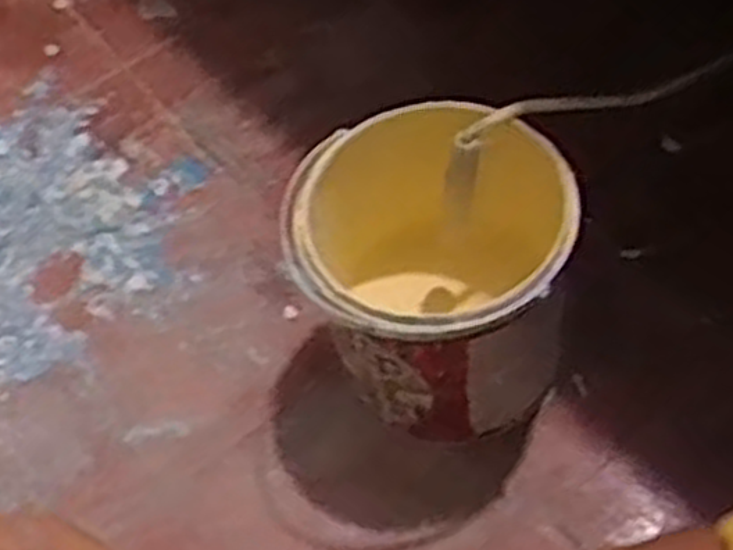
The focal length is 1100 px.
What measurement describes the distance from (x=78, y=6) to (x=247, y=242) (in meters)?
0.356

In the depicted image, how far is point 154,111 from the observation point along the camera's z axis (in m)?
1.019

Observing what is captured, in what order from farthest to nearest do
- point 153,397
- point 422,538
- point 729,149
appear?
point 729,149, point 153,397, point 422,538

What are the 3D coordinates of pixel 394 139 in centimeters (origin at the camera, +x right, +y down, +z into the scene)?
(2.0, -9.7, 78.6)

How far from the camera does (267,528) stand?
2.623 feet

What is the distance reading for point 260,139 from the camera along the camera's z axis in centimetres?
98.0

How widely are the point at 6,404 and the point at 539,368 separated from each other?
0.417 meters

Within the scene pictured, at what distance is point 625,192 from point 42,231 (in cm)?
52.1

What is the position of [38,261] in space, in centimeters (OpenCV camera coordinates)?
(-27.3, -1.1, 93.8)

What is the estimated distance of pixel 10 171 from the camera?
3.261ft

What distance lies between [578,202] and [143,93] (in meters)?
0.486

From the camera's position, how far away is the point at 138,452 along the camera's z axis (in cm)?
85.0

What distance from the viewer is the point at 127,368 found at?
2.883 ft

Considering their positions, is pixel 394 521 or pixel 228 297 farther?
pixel 228 297

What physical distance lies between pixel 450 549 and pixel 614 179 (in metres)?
0.402

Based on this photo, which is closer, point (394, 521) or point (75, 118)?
point (394, 521)

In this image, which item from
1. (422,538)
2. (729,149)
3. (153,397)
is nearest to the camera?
(422,538)

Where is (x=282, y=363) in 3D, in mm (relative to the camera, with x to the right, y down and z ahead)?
(-64, 68, 854)

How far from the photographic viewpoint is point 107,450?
85.0cm

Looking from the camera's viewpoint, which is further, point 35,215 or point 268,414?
point 35,215

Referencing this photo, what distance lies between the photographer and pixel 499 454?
818 mm

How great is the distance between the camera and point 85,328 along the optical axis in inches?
35.60

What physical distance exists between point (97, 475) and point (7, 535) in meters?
0.587
